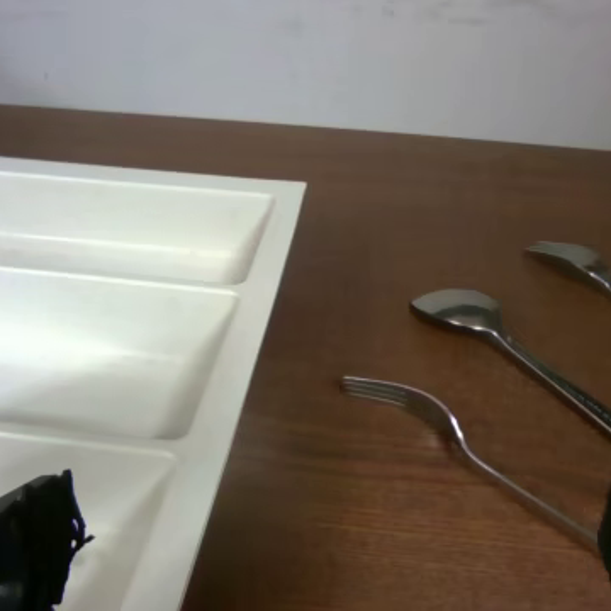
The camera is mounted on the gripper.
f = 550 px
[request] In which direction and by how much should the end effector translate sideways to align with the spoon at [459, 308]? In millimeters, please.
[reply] Right by 78 mm.
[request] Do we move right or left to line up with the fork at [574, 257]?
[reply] Right.
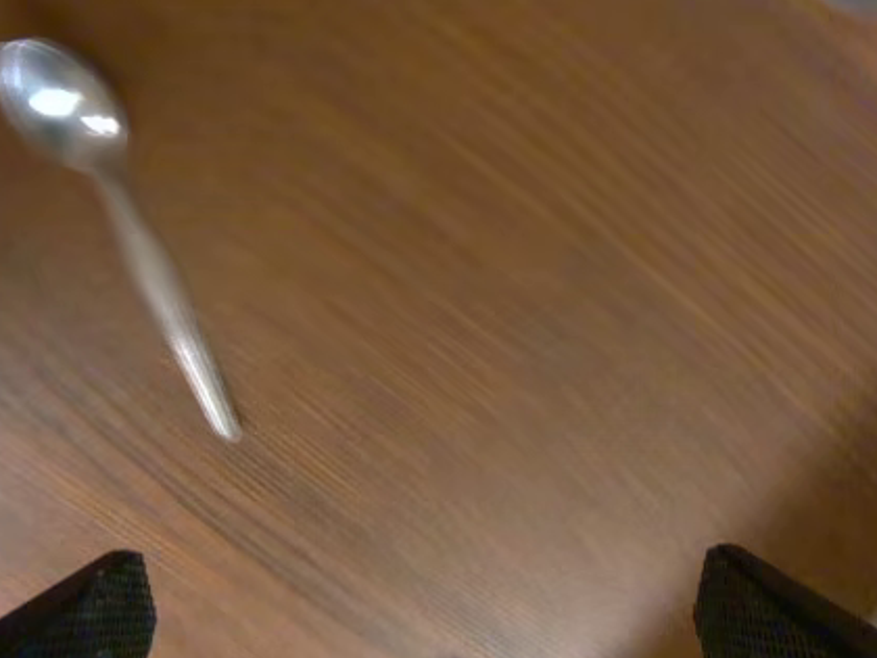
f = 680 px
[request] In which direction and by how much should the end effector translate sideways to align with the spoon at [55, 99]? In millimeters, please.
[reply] Left by 125 mm.
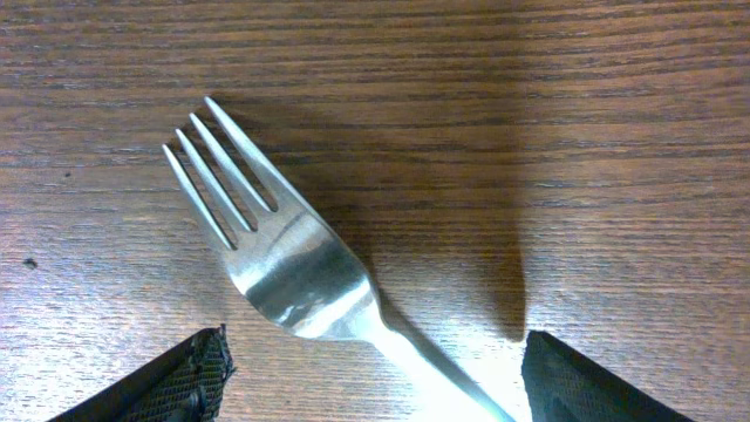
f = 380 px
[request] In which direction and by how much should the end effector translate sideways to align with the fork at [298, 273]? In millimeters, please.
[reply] Left by 19 mm.
